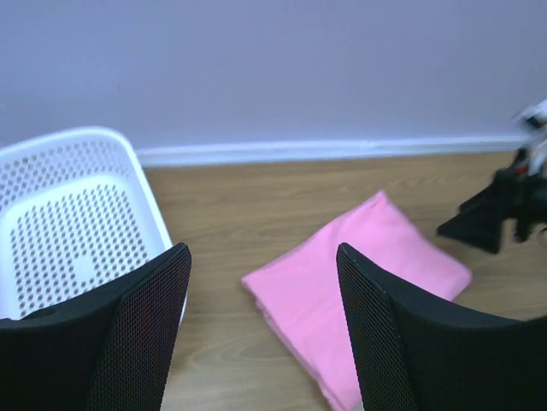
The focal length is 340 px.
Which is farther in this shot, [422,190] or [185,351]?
[422,190]

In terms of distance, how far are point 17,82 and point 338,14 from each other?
451 millimetres

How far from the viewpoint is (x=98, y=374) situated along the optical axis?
0.246 feet

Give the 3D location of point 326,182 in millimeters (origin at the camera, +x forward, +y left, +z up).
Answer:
(574, -87, 47)

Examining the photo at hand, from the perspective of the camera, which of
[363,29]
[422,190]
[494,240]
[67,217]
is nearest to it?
[494,240]

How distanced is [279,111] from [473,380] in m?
0.542

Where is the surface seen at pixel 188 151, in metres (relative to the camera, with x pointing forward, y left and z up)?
(0.594, 0.156, 0.103)

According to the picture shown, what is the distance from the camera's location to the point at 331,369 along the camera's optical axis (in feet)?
1.351

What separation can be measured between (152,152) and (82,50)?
0.618 feet

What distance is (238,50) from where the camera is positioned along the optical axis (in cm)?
46.2

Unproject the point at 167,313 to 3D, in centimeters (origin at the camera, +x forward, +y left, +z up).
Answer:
(12.1, 3.9, -3.7)

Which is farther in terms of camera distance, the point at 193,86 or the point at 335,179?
the point at 335,179

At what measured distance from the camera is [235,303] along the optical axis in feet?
1.480

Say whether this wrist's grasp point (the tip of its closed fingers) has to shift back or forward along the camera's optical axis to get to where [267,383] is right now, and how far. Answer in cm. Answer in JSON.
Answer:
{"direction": "forward", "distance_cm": 25.2}

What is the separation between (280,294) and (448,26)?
17.43 inches

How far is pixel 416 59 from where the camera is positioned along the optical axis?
1.656ft

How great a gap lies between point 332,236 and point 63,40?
450mm

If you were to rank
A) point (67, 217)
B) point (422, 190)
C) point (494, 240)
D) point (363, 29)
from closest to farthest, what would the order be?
point (494, 240), point (363, 29), point (67, 217), point (422, 190)

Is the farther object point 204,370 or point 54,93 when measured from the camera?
point 54,93

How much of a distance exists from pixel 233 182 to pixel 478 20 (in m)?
0.428

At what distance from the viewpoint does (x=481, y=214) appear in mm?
399

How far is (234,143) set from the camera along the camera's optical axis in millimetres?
606

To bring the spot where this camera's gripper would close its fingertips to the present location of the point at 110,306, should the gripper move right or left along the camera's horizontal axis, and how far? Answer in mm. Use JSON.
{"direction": "left", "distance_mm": 35}

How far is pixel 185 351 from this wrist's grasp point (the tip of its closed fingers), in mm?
327

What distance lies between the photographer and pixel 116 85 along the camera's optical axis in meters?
0.484

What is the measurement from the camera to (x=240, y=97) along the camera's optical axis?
527mm

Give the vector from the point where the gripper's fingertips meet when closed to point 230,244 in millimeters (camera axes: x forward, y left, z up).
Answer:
(349, 62, -34)
